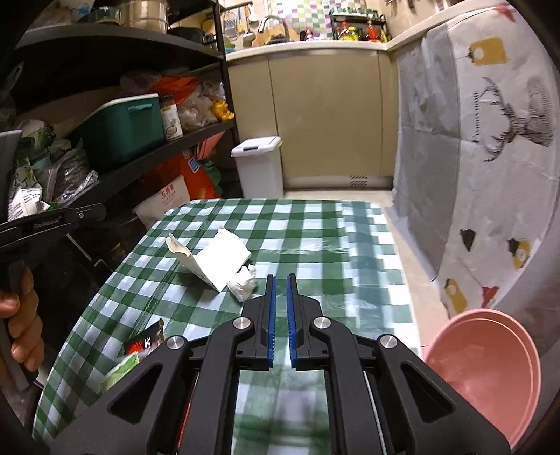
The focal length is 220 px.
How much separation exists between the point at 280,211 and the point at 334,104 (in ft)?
2.64

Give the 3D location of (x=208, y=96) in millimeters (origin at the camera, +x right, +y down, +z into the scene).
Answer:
(-366, -677, 899)

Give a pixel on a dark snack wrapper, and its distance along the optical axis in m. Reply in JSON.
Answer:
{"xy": [146, 342], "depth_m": 0.171}

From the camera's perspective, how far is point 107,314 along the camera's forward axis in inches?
9.25

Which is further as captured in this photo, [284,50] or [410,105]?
[284,50]

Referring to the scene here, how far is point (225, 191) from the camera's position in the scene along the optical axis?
1.12 metres

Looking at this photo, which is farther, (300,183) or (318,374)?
(300,183)

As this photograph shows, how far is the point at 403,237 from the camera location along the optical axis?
2.589ft

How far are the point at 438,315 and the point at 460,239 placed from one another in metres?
0.23

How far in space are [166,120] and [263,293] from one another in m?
0.60

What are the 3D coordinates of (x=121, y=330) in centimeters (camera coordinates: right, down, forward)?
(-21.9, 13.9, 21.2)

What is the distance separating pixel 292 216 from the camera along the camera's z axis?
40.4 centimetres

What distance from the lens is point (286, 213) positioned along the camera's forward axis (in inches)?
16.47

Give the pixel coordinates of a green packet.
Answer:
(121, 368)

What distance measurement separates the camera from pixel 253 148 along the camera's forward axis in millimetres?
856

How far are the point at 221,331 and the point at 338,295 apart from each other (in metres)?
0.20

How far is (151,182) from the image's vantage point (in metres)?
0.62

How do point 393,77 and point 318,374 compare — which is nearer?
point 318,374

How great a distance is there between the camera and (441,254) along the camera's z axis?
52.8cm
